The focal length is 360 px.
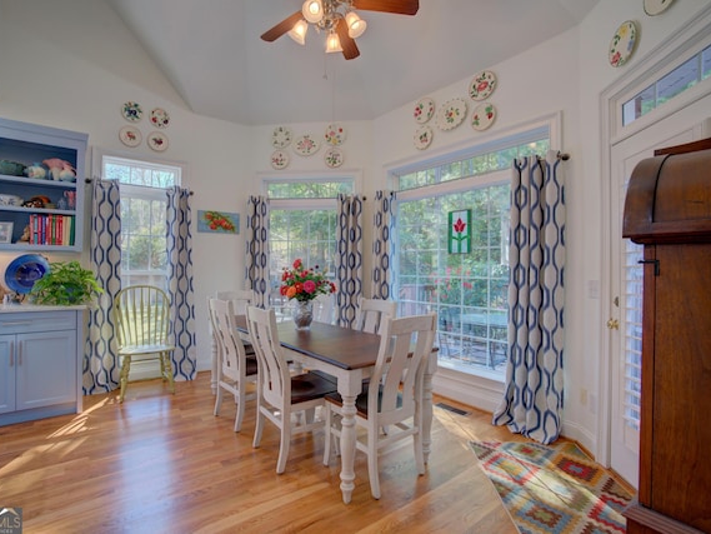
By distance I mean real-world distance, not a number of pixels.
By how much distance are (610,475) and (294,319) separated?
2.37 metres

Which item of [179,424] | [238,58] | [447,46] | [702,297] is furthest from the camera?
[238,58]

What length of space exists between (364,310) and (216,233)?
230cm

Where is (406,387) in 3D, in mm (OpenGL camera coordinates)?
(300, -714, -2169)

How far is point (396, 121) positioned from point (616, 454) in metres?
3.56

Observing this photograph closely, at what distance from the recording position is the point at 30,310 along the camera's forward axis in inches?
111

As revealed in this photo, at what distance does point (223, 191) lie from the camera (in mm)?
4459

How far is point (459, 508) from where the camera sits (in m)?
1.96

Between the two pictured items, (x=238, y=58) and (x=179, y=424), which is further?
(x=238, y=58)

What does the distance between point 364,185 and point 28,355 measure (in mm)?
3622

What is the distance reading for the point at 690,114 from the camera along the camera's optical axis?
1786 mm

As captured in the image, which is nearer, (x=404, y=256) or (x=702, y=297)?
(x=702, y=297)

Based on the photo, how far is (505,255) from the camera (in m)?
3.27

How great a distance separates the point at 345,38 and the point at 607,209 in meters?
2.18

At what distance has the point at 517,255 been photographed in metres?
2.95

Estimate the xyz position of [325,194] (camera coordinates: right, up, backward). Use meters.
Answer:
(-0.39, 0.93, -4.62)

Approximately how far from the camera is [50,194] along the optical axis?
3.39 metres

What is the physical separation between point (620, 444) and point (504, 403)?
842 millimetres

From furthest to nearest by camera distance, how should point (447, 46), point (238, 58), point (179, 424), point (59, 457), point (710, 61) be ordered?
point (238, 58) → point (447, 46) → point (179, 424) → point (59, 457) → point (710, 61)

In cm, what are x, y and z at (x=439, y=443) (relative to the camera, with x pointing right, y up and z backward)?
(61, -129, -268)

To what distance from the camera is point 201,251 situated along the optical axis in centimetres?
430

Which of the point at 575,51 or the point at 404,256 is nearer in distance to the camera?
the point at 575,51

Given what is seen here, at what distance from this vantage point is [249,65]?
407 centimetres
